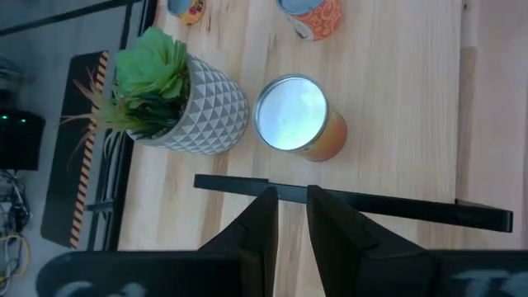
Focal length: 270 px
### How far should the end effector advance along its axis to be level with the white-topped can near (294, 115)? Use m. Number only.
0.129

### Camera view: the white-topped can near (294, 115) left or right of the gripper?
right

